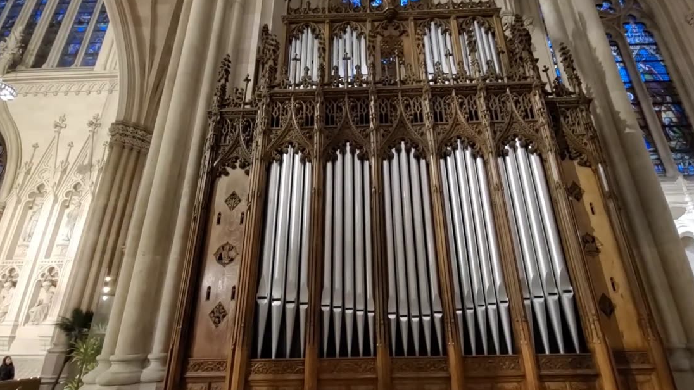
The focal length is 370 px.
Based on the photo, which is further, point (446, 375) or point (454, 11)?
point (454, 11)

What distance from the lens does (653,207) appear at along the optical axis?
4296 millimetres

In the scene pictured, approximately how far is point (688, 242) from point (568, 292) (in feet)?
24.9

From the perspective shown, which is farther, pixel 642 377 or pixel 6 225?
pixel 6 225

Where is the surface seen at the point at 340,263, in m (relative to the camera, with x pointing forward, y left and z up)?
(4.11, 0.07, -0.75)

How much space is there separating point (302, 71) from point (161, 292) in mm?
3786

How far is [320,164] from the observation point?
461cm

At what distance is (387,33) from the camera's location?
6288 millimetres

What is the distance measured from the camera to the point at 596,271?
4001mm

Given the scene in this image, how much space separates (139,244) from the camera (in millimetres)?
4543

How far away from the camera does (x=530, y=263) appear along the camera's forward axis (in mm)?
3951

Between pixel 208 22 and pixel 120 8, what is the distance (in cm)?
684

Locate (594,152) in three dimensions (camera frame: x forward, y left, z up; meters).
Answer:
(4.47, -3.07, 0.53)

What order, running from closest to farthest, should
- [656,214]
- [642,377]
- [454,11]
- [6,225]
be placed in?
[642,377]
[656,214]
[454,11]
[6,225]

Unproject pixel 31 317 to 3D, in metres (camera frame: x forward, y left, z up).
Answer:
(12.09, 9.89, -3.87)

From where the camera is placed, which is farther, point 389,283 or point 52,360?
point 52,360

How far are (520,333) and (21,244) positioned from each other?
16.0 m

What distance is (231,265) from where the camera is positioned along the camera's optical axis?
4.30m

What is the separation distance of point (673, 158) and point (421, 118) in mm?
9400

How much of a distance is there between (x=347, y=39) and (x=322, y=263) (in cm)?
405

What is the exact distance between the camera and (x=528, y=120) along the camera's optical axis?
4.69 metres

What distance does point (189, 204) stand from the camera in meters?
4.75

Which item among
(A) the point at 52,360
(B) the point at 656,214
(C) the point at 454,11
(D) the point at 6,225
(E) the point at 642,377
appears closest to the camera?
(E) the point at 642,377
